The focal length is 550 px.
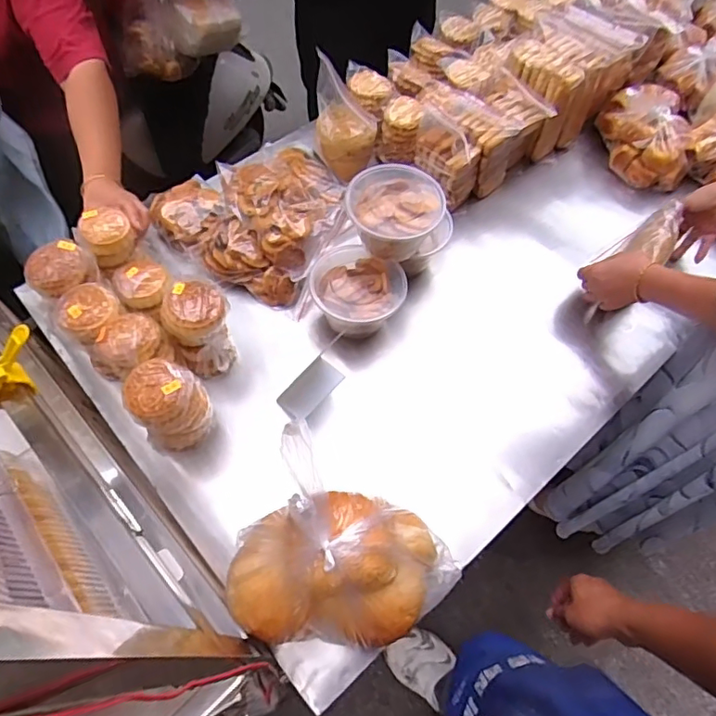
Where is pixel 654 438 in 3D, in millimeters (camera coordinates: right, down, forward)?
(493, 134, 909)

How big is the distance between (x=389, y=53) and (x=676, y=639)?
0.992 m

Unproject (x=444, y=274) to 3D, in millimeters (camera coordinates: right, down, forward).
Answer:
(169, -164, 1065)

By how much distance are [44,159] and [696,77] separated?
128.2 cm

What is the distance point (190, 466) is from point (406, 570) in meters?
0.344

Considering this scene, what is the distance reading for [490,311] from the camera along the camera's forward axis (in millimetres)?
1009

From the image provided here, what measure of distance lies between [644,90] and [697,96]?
11.3 centimetres

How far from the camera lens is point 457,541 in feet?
2.464

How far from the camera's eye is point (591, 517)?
1115 millimetres

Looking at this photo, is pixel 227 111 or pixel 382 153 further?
pixel 227 111

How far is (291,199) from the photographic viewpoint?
87.9 cm

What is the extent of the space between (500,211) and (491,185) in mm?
62

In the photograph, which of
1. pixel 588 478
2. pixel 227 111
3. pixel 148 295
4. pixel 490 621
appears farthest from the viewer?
pixel 227 111

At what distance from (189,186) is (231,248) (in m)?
0.161

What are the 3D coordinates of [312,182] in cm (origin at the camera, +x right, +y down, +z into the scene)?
(-7.9, -30.4, 94.5)

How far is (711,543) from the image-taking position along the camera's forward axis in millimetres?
1385

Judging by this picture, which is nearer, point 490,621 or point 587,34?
point 587,34

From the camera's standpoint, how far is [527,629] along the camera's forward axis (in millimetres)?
1324

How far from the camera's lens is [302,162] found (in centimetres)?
97.5

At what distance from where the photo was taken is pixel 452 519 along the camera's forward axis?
0.787 m

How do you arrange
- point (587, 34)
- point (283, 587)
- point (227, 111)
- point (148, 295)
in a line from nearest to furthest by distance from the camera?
point (283, 587)
point (148, 295)
point (587, 34)
point (227, 111)

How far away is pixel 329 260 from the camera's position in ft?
2.924

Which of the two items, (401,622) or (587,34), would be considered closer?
(401,622)
